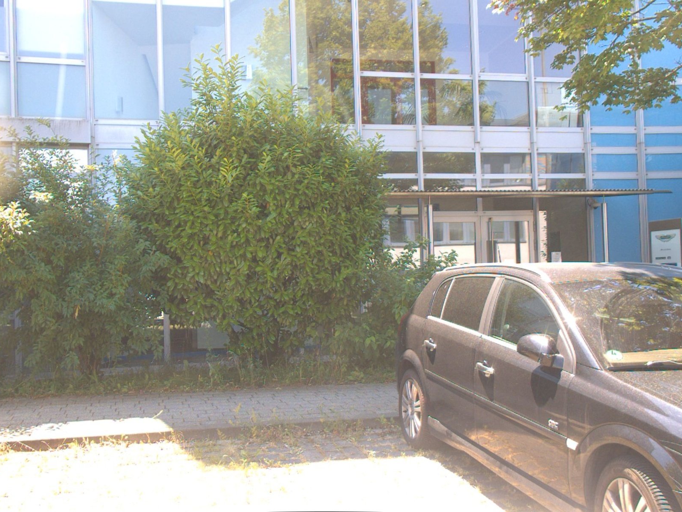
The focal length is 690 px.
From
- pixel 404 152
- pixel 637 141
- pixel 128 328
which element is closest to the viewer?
pixel 128 328

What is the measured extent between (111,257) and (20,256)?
1.05 meters

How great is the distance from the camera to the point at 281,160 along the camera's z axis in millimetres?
8451

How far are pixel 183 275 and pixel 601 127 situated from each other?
9796 mm

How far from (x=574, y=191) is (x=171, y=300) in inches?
381

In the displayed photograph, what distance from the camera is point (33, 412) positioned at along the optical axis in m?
6.74

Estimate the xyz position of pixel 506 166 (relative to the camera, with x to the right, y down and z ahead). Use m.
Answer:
(3.63, -1.88, 15.24)

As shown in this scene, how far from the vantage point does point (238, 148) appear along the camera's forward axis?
811 centimetres

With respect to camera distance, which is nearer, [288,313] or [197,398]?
[197,398]

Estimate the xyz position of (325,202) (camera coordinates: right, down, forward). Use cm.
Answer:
(-20, -62, 840)

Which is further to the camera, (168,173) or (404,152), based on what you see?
(404,152)

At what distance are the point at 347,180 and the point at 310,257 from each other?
1074mm

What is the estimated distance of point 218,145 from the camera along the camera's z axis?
845 cm

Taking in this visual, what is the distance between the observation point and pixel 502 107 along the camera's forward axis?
16.8 metres

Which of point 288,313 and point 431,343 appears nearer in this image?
point 431,343

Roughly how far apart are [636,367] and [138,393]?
5.75 meters

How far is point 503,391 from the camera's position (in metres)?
4.26

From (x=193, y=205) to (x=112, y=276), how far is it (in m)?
1.20

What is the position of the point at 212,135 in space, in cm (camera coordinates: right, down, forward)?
(-156, -139, 832)

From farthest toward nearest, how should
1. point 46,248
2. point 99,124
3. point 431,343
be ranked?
point 99,124 → point 46,248 → point 431,343

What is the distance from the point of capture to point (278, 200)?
8.12 m

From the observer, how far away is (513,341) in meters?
4.26

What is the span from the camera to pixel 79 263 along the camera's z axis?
7866mm
